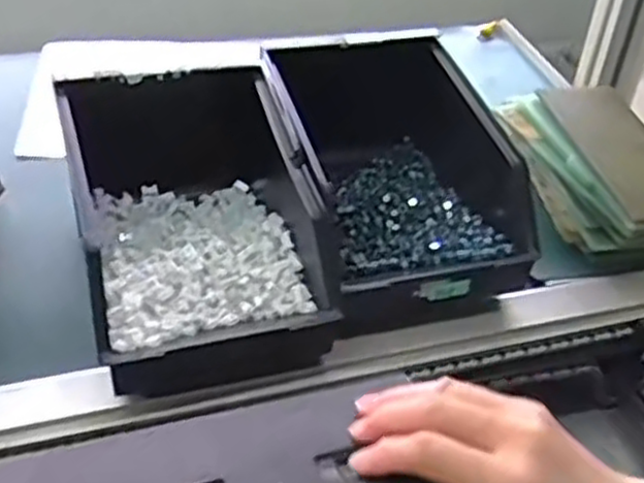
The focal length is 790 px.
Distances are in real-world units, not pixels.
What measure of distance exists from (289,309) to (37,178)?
0.283 m

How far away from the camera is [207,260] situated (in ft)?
1.814

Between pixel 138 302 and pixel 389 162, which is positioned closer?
pixel 138 302

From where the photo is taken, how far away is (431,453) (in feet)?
1.190

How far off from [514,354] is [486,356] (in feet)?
0.076

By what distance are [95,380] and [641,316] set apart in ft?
1.331

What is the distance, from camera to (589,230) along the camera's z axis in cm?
64.2

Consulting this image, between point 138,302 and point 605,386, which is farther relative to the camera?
point 605,386

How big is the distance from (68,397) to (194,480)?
16.4 cm

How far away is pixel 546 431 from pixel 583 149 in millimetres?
344

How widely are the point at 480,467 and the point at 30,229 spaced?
0.440 meters

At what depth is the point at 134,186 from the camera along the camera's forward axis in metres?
0.650

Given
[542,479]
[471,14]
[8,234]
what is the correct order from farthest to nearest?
1. [471,14]
2. [8,234]
3. [542,479]

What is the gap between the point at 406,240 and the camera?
60.2cm

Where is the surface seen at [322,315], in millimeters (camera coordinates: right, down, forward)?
(1, 48, 511)

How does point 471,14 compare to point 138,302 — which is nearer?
point 138,302

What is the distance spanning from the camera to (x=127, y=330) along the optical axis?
490 mm

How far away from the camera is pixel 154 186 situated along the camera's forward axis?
0.655 meters

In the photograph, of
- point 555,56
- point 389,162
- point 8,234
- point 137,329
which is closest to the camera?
point 137,329

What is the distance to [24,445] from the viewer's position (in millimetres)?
490

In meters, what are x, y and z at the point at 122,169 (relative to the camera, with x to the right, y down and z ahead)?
(-0.160, -0.058, 0.643)

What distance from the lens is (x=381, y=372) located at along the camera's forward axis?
551 mm

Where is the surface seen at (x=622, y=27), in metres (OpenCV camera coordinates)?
(0.291, -0.207, 0.751)
